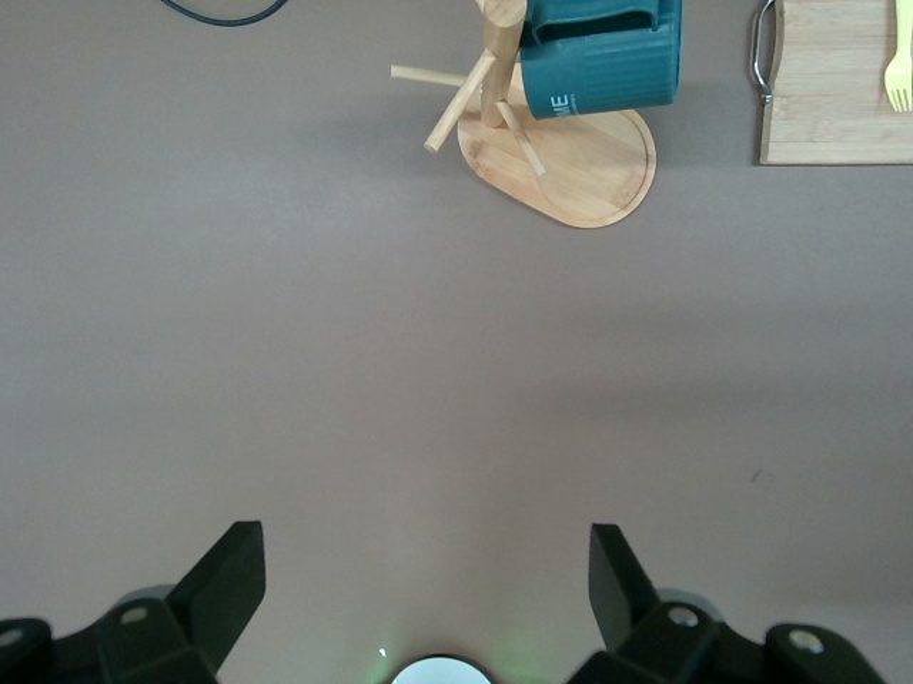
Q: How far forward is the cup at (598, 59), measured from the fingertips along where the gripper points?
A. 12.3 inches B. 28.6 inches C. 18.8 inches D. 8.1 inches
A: D.
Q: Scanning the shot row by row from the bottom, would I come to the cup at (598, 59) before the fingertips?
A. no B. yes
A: A.
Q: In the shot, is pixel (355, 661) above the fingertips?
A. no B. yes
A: A.
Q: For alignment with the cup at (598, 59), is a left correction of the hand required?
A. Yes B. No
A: B.
